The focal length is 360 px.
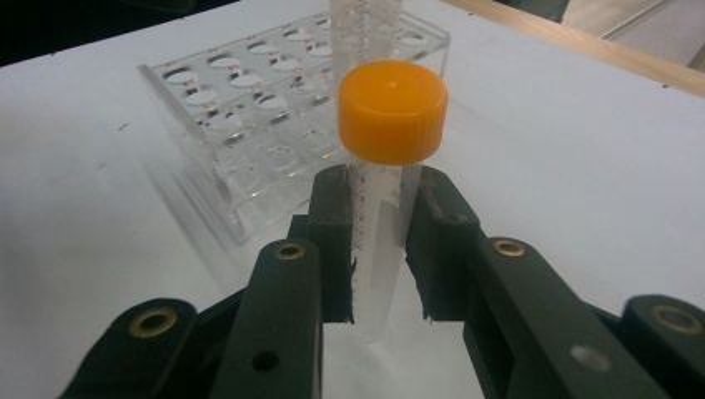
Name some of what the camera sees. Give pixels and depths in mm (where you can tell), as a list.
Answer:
- clear plastic rack (241, 107)
- orange cap (393, 108): 57 mm

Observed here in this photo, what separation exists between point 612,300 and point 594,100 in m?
0.19

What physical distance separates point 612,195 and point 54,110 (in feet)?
1.32

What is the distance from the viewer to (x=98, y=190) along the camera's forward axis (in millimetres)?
225

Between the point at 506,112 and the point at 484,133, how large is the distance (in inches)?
1.43

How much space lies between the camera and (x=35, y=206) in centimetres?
21.5

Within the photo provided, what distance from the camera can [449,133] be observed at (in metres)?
0.26

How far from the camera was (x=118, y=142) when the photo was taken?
0.26m

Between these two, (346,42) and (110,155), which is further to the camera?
(110,155)

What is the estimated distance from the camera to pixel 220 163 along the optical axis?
0.555ft

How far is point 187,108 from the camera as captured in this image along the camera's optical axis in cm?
16.6

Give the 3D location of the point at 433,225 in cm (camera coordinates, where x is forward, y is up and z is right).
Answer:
(7.5, -0.5, 1.7)

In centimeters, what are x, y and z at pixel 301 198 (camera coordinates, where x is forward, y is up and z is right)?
(21.8, 0.0, -3.0)

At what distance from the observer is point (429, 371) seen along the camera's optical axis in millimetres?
157

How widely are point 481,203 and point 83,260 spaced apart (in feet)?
0.74

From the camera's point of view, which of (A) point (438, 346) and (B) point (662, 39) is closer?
(A) point (438, 346)

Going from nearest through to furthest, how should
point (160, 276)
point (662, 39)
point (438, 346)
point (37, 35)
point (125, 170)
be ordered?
1. point (438, 346)
2. point (160, 276)
3. point (125, 170)
4. point (37, 35)
5. point (662, 39)

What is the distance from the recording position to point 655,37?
6.121 ft
